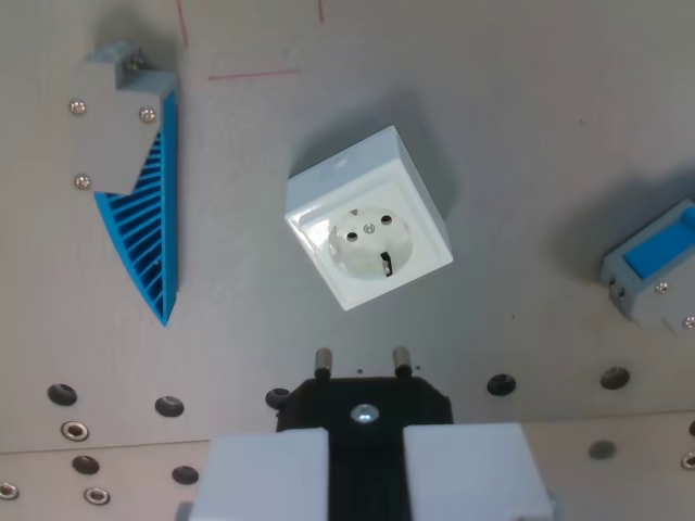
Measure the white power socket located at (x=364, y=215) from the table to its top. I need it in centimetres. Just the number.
5.0
